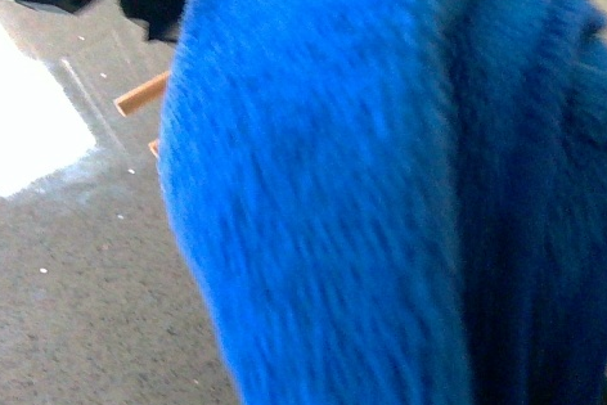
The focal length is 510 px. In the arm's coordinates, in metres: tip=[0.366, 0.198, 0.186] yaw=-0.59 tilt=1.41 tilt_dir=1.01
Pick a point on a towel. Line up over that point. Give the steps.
Towel: at (413, 163)
Spot straight below the gripper: (404, 275)
Error right in the picture ≈ 0.003 m
Error up in the picture ≈ -0.016 m, after correcting for the viewing angle (in raw pixels, the point is above the landing spot)
Picture right, in the arm's axes = (cos(yaw), sin(yaw)) = (cos(-0.59), sin(-0.59)) = (0.831, -0.556)
Picture up, in the arm's axes = (-sin(yaw), cos(yaw)) = (0.556, 0.831)
Move = error right × picture right + error up × picture up = 0.003 × (0.831, -0.556) + (-0.016) × (0.556, 0.831) = (-0.006, -0.015) m
New position = tip + move = (0.366, 0.198) + (-0.006, -0.015) = (0.360, 0.183) m
Length of the move = √((-0.006)² + (-0.015)²) = 0.016 m
Lined up before the move (within 0.02 m)? 0.016 < 0.02, so yes
